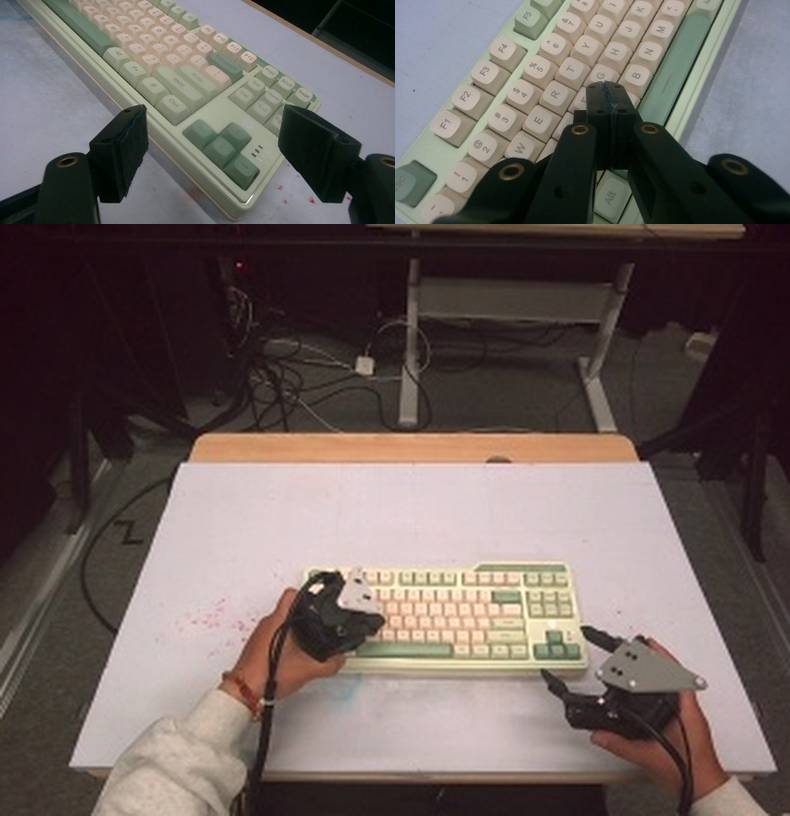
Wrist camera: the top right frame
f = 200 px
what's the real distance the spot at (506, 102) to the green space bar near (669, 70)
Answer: 10.3cm
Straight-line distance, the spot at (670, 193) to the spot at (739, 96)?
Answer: 12.5cm
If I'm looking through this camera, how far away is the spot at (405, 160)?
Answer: 12.0cm
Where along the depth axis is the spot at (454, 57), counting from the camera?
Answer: 18.1cm
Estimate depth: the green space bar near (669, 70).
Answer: 12.3cm
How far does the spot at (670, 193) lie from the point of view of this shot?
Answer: 5.3cm
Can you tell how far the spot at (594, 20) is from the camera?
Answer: 13.6cm
